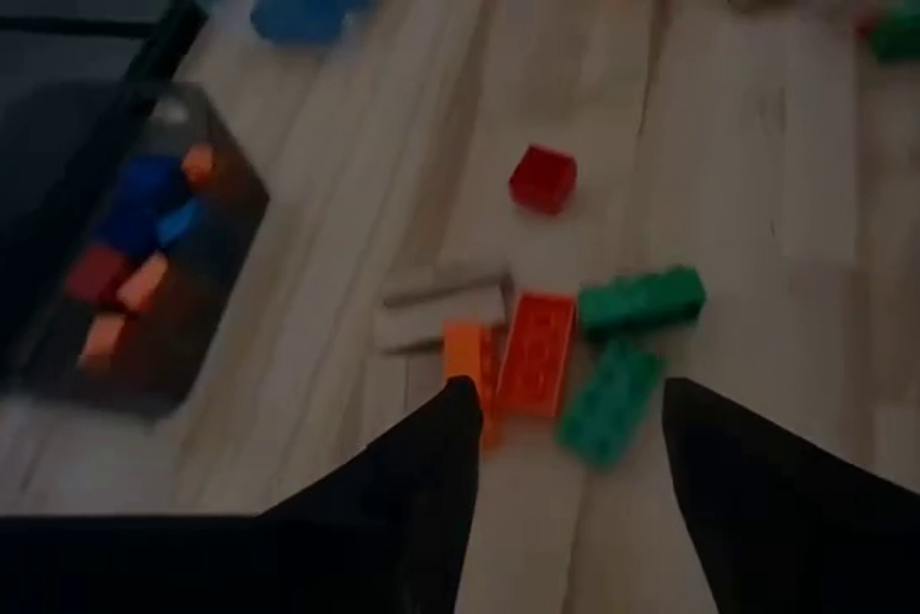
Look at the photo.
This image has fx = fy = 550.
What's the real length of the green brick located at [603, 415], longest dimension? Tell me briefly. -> It's 0.063 metres long.
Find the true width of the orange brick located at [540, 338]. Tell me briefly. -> Probably around 0.033 metres.
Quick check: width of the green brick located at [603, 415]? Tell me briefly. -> 0.032 metres
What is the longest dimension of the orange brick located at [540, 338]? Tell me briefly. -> Around 0.065 metres, longest side.
